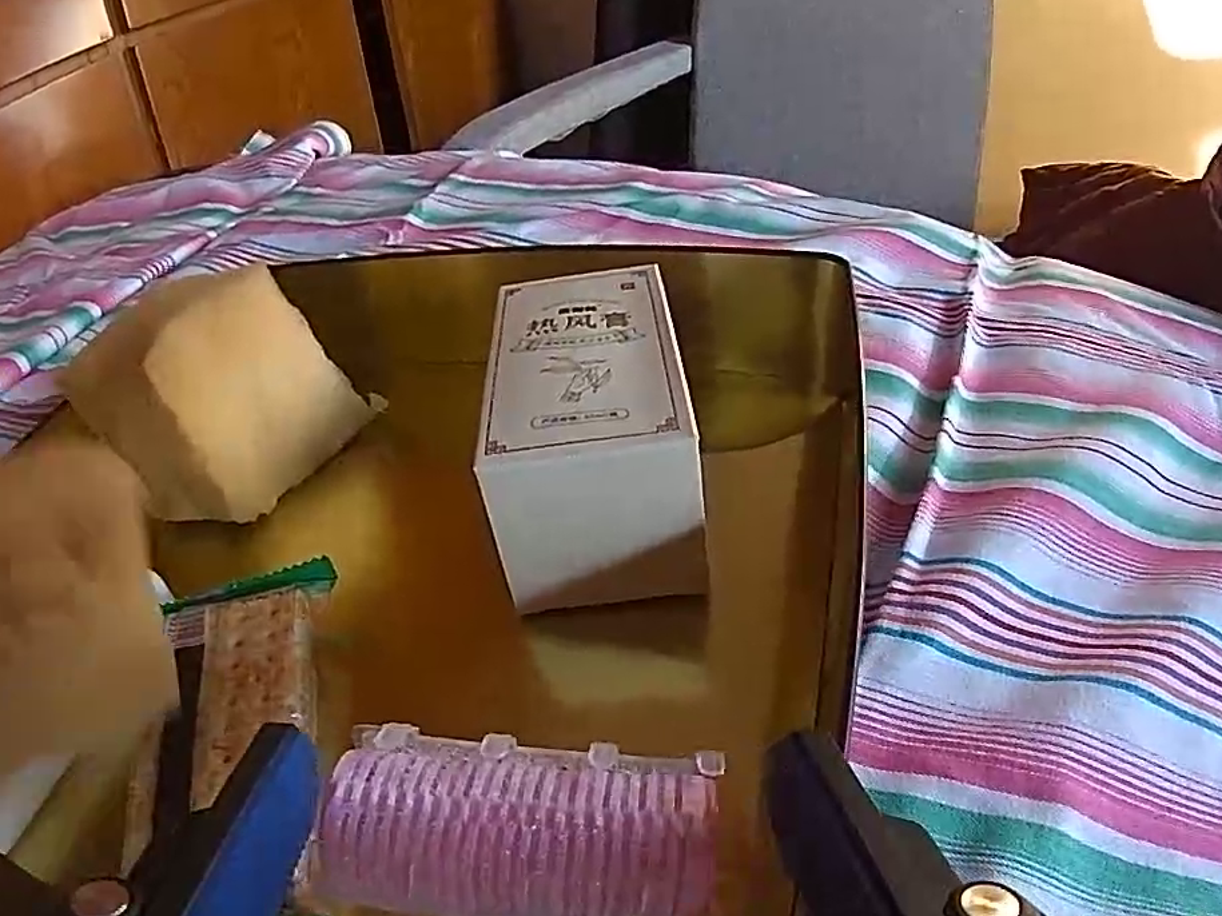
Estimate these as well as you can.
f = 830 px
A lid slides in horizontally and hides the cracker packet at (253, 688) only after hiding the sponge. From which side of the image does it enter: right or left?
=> left
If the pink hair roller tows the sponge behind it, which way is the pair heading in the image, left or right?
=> right
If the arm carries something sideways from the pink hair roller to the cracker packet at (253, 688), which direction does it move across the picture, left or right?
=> left
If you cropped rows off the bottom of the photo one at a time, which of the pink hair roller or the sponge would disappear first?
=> the pink hair roller
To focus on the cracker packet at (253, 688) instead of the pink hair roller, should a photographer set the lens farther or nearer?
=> farther
